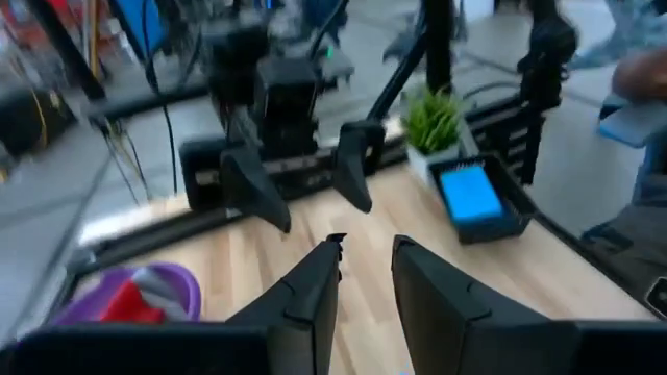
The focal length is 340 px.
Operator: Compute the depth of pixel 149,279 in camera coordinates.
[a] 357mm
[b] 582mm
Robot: a
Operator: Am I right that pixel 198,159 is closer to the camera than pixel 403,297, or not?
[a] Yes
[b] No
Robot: b
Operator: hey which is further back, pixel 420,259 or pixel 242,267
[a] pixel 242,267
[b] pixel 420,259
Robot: a
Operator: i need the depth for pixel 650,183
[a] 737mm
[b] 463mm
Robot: a
